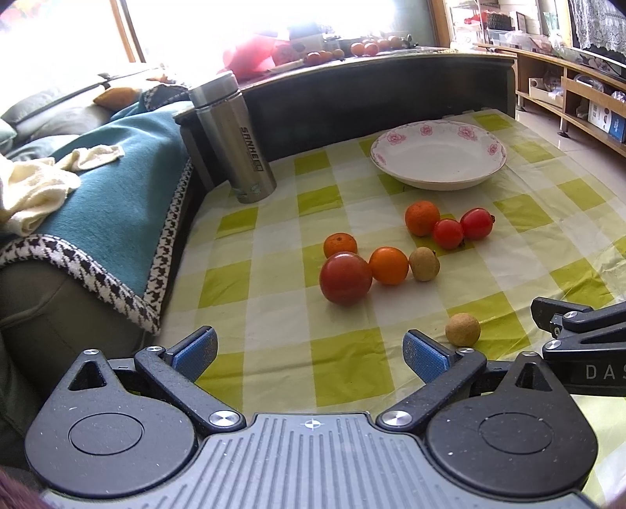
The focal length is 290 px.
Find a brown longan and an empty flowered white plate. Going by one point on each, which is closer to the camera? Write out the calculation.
Brown longan: pixel (425, 264), depth ≈ 22.9 cm
Empty flowered white plate: pixel (438, 155), depth ≈ 36.1 cm
Depths: 22.9 < 36.1
Closer: brown longan
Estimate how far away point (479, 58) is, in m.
0.363
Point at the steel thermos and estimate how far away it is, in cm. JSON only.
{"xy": [233, 137], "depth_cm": 34.3}
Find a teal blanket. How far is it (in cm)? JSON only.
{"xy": [98, 188], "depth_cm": 23.4}
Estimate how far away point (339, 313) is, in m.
0.241
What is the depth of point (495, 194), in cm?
29.0
